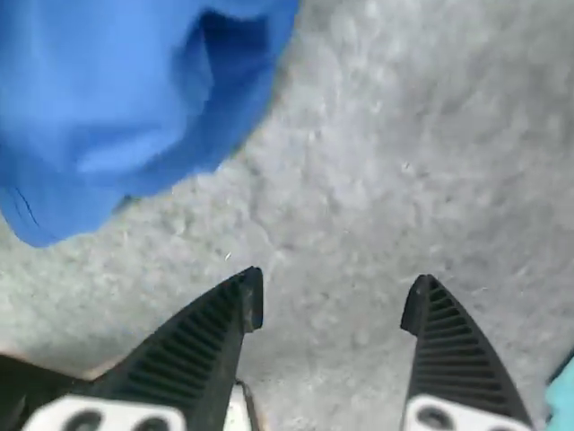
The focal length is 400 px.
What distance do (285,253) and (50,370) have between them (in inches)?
7.23

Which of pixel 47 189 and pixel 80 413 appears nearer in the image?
pixel 80 413

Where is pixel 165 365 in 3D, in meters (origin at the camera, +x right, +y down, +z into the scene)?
(-0.028, 0.033, 0.088)

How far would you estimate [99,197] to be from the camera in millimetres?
206

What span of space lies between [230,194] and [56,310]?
0.446 feet

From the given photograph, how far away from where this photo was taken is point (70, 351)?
263 millimetres

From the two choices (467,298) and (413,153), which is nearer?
(413,153)

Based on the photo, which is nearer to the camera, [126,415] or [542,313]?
[126,415]

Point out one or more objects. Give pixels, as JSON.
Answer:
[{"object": "blue shirt", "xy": [117, 99]}]

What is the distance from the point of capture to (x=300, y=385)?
271mm

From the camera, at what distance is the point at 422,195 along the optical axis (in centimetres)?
21.2

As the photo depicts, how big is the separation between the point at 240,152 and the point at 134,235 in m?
0.08

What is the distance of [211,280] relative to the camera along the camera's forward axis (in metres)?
0.24

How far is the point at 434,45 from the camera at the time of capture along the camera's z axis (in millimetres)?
183

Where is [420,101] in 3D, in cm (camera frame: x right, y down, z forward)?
(6.0, -5.4, 19.3)

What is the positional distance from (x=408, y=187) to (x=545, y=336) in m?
0.14

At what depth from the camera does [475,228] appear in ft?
0.72

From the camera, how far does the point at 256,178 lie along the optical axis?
210 mm
